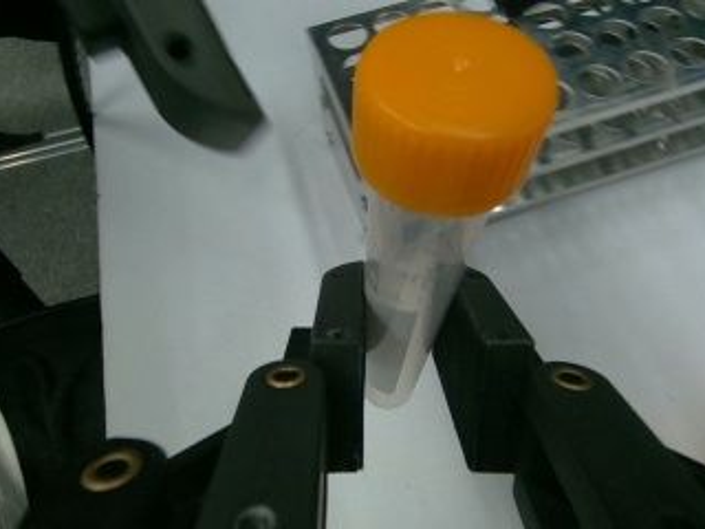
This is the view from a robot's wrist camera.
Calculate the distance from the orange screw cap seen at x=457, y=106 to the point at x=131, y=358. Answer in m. Just about 0.247 m.
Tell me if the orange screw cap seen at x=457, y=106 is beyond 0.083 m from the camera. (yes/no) no
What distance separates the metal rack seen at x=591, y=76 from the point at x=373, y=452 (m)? It comes to 0.196 m.
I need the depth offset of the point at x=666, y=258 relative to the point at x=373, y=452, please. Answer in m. Roughly 0.033 m.
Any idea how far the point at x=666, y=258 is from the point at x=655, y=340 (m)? Close to 0.047 m.
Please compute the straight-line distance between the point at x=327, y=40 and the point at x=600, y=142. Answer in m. My estimate is 0.142 m.
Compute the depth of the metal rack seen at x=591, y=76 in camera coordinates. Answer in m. 0.214 m, roughly.
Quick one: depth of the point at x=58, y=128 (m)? Depth: 1.261 m.
